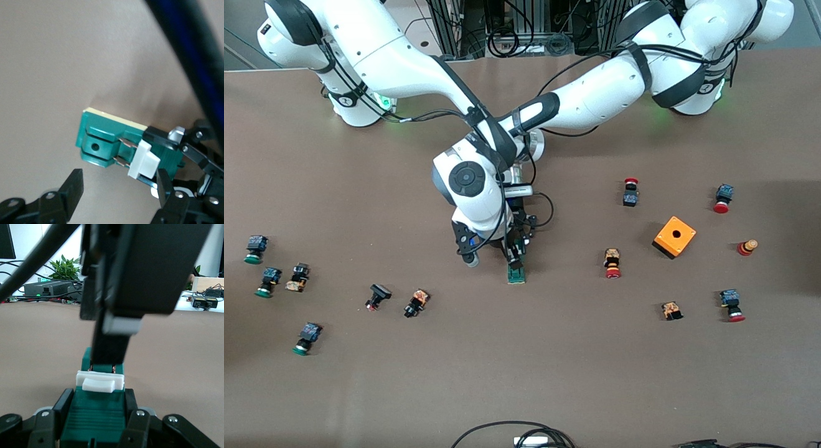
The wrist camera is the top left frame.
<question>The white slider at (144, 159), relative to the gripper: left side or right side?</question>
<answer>Right</answer>
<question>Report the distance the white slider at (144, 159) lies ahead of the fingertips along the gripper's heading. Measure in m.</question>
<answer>0.012 metres</answer>
